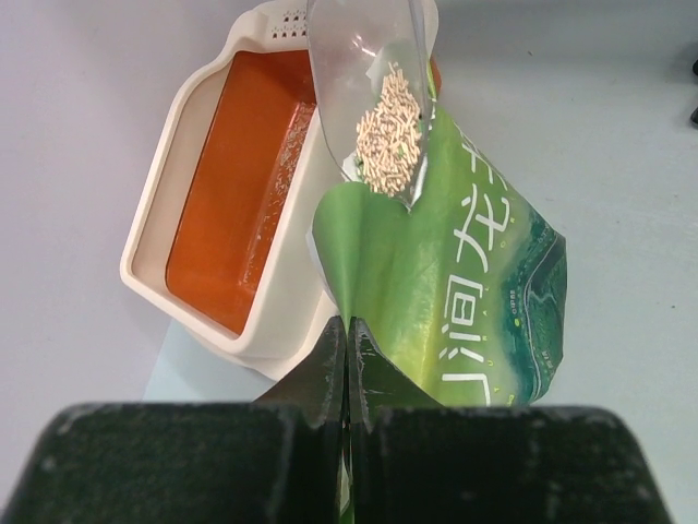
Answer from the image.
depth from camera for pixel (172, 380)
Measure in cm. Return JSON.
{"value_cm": 65}

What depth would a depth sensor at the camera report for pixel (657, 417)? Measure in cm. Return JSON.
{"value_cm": 32}

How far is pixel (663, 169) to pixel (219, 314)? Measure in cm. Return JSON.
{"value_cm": 46}

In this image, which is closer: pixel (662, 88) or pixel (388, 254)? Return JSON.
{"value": "pixel (388, 254)"}

